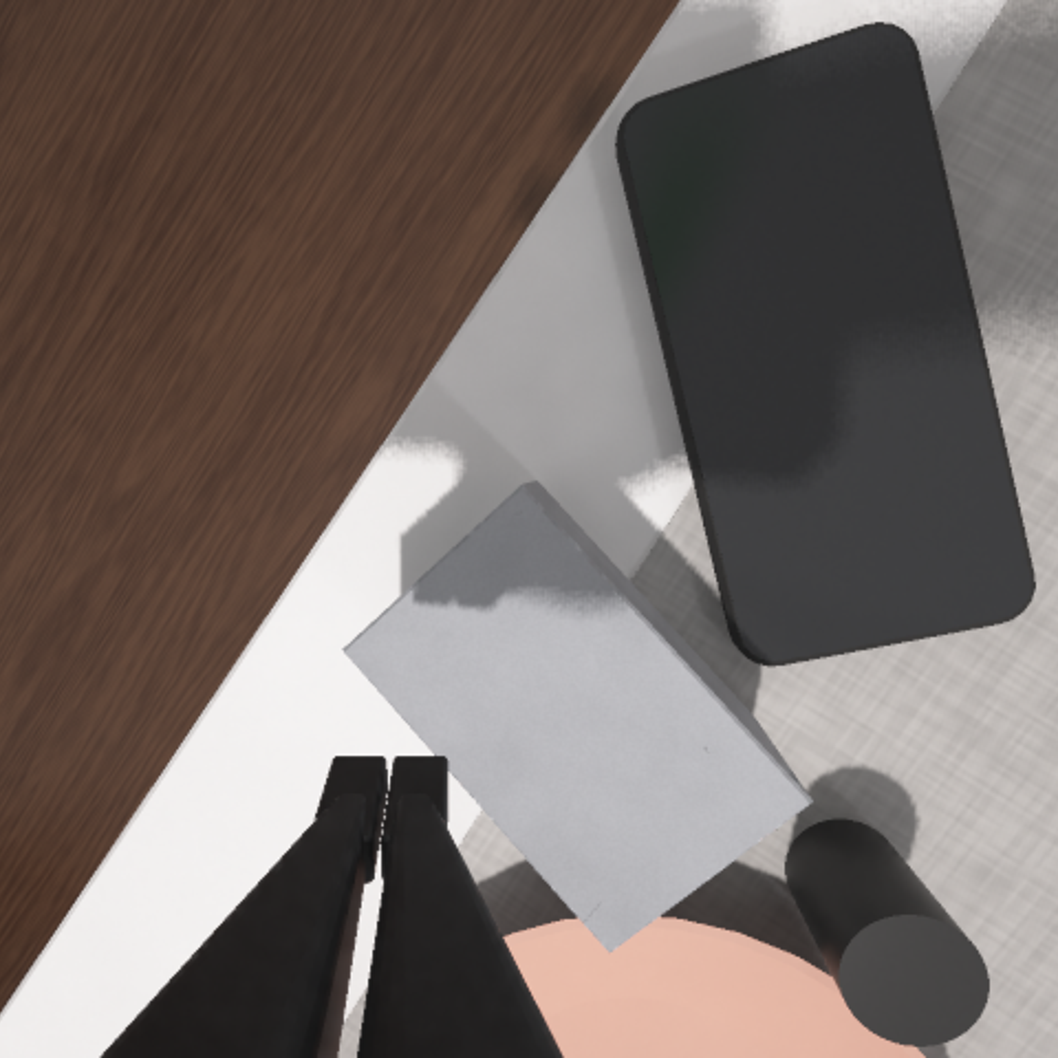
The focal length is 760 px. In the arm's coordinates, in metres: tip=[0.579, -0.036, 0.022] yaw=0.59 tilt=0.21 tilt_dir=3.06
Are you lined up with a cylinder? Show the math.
Cylinder: at (884, 935)
Going straight down, the gripper lands at: (450, 679)
Gap right in the picture: about 0.096 m
Gap up in the picture: about -0.057 m
Picture right, in the arm's axes = (cos(yaw), sin(yaw)) = (cos(0.59), sin(0.59)) = (0.831, 0.556)
Picture up, in the arm's axes = (-sin(yaw), cos(yaw)) = (-0.556, 0.831)
Move = gap right * picture right + gap up * picture up = 0.096 * (0.831, 0.556) + (-0.057) * (-0.556, 0.831) = (0.111, 0.006) m
Goal = tip + move = (0.579, -0.036) + (0.111, 0.006) = (0.690, -0.030) m
Distance to move = sqrt(0.111^2 + 0.006^2) = 0.111 m
Lined up (within 0.02 m)? 0.111 >= 0.02, so no
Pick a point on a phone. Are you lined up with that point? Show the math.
Phone: at (825, 351)
Going straight down, the gripper lands at: (450, 679)
Gap right in the picture: about 0.091 m
Gap up in the picture: about 0.078 m
Picture right, in the arm's axes = (cos(yaw), sin(yaw)) = (cos(0.59), sin(0.59)) = (0.831, 0.556)
Picture up, in the arm's axes = (-sin(yaw), cos(yaw)) = (-0.556, 0.831)
Move = gap right * picture right + gap up * picture up = 0.091 * (0.831, 0.556) + 0.078 * (-0.556, 0.831) = (0.032, 0.115) m
Goal = tip + move = (0.579, -0.036) + (0.032, 0.115) = (0.611, 0.079) m
Distance to move = sqrt(0.032^2 + 0.115^2) = 0.119 m
Lined up (within 0.02 m)? 0.119 >= 0.02, so no
